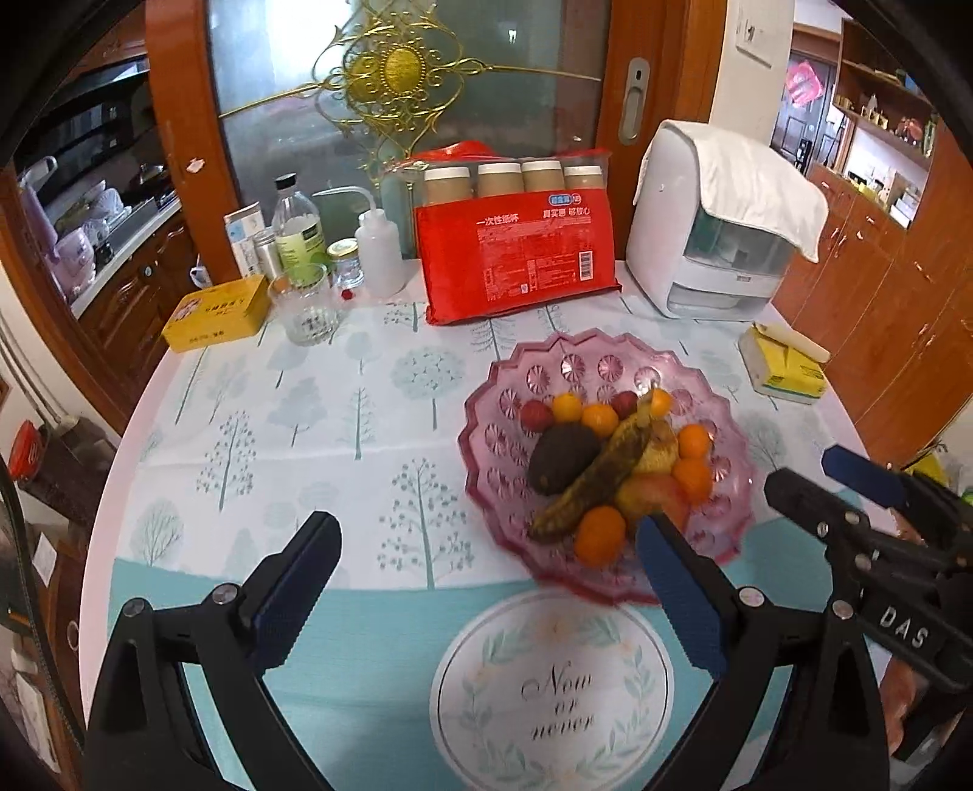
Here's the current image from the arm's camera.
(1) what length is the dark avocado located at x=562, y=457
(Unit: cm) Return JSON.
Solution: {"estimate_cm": 7}
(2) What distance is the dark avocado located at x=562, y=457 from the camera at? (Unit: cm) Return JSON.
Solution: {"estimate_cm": 31}
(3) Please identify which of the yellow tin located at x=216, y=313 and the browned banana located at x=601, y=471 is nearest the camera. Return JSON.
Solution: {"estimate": "browned banana"}
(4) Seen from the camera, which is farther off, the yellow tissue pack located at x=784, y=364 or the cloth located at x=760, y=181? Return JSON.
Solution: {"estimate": "yellow tissue pack"}
